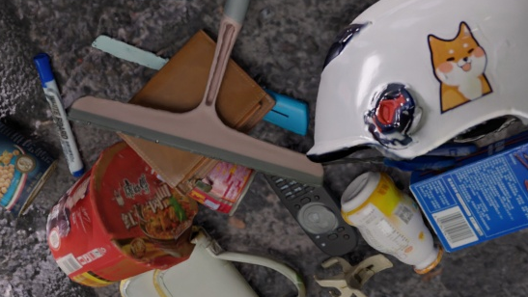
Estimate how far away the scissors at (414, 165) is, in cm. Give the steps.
Opposite edges: (326, 165), (478, 146)
True span across the view: about 14.4 cm
Apparent span = sqrt((478 - 326)^2 + (165 - 146)^2) = 153 px
Focal length: about 890 px
Depth = focal length * true span / apparent span = 890 * 14.4 / 153 = 83.8 cm
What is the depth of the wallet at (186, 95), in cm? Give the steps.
Opposite edges: (143, 159), (239, 65)
True span across the view: about 13.1 cm
Apparent span = sqrt((239 - 143)^2 + (159 - 65)^2) = 134 px
Depth = focal length * true span / apparent span = 890 * 13.1 / 134 = 87.0 cm
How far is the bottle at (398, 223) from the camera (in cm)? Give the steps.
Opposite edges: (351, 181), (435, 267)
True span across the view: about 11.8 cm
Apparent span = sqrt((435 - 351)^2 + (267 - 181)^2) = 120 px
Depth = focal length * true span / apparent span = 890 * 11.8 / 120 = 87.5 cm
